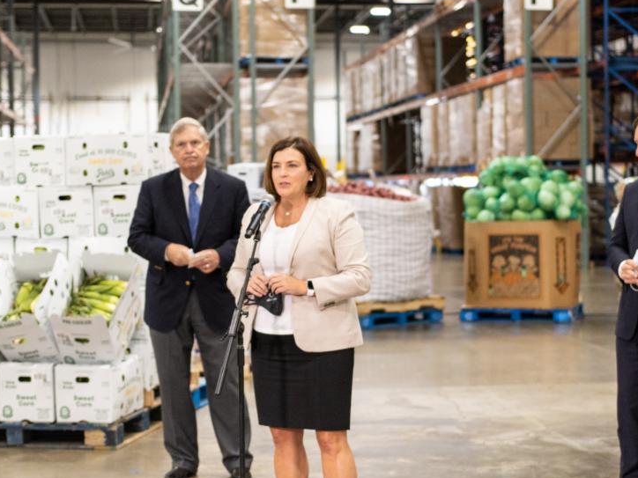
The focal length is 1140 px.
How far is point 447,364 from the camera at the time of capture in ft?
30.3

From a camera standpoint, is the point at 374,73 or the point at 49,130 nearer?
the point at 374,73

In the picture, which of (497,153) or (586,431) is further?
(497,153)

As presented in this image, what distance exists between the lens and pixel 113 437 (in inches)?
250

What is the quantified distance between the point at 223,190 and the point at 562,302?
7.04 metres

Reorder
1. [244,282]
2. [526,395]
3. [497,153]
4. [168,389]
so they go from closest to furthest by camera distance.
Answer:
[244,282], [168,389], [526,395], [497,153]

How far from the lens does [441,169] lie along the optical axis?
21.2 m

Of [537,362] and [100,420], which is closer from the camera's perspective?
[100,420]

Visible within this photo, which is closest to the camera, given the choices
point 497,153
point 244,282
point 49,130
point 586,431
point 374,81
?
point 244,282

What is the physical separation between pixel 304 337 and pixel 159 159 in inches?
142

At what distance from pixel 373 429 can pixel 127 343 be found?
5.07ft

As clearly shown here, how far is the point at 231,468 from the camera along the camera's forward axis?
555 cm

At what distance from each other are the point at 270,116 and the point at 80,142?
23.1 ft

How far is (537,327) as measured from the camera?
37.8 ft

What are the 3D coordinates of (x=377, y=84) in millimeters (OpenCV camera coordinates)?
(1343, -3555, 26000)

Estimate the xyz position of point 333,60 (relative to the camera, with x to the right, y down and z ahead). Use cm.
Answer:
(51, -622, 3948)

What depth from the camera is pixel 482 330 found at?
11360mm

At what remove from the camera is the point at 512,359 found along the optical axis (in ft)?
31.0

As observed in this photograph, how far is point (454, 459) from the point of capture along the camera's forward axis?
5988 mm

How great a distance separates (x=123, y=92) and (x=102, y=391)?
107ft

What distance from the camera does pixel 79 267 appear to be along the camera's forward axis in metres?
6.60

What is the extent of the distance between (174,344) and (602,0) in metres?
15.8

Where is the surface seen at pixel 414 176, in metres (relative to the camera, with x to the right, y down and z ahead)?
(2.01, -1.31, 23.81)
